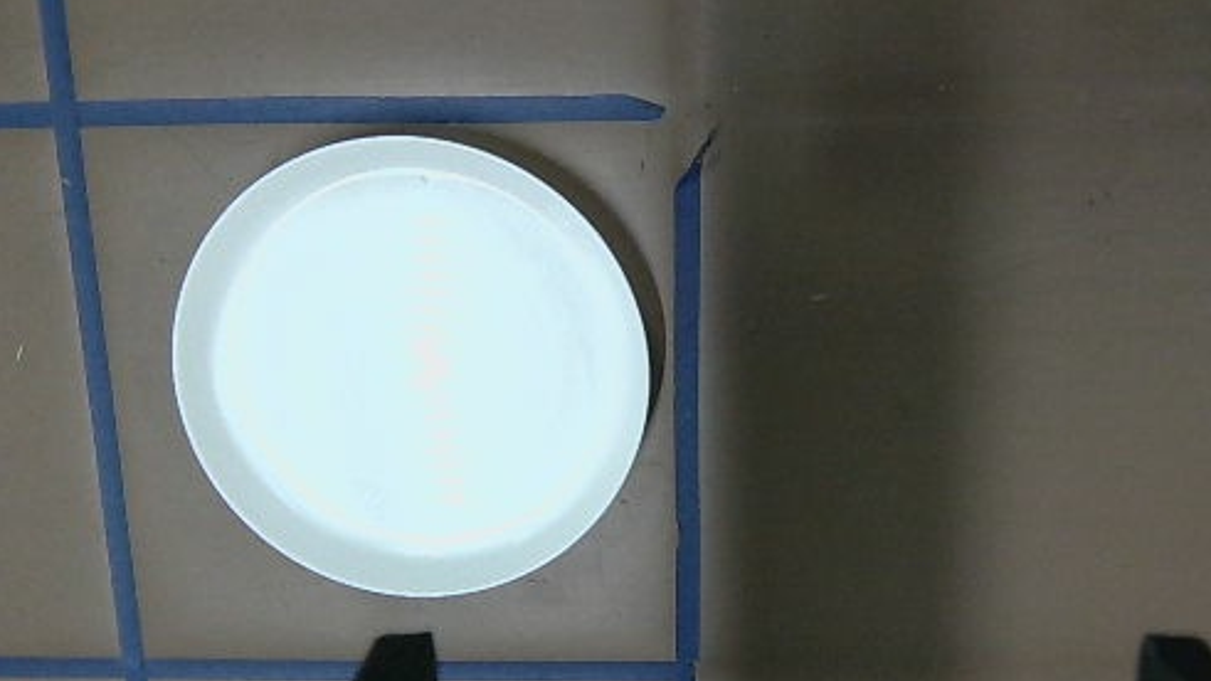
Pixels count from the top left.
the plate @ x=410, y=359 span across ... 18.4 cm.
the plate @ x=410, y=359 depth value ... 45.0 cm.
